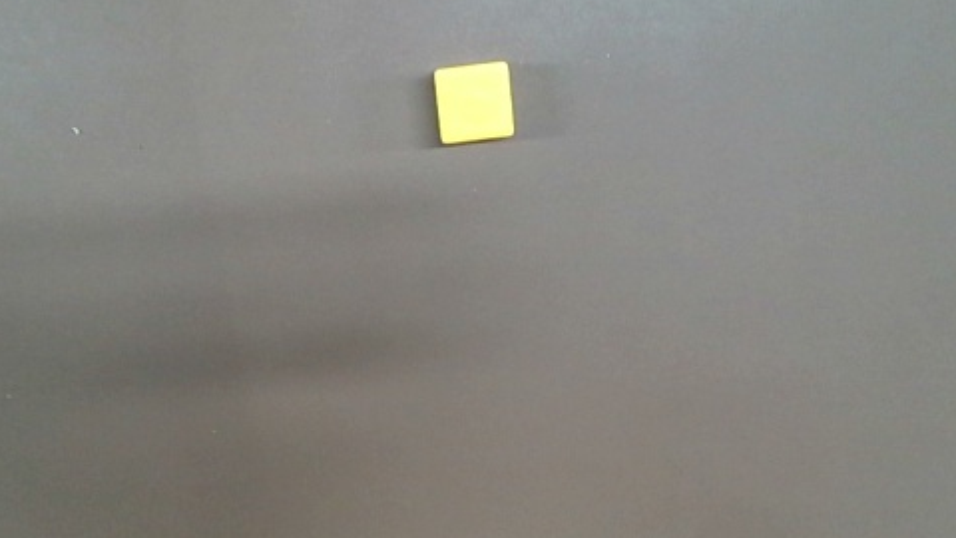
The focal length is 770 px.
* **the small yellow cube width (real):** 51 mm
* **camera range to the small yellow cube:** 534 mm
